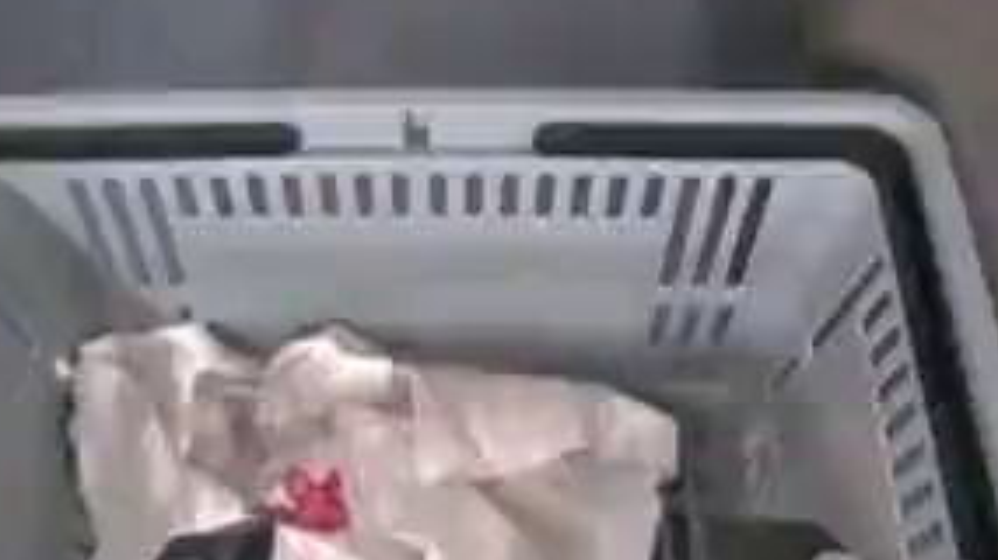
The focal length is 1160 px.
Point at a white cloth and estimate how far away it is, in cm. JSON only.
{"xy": [453, 484], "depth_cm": 54.8}
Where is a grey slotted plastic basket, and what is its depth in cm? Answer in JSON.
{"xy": [702, 250], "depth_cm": 52.1}
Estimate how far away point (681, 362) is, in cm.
58.8
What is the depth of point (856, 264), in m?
0.48
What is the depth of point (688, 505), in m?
0.57
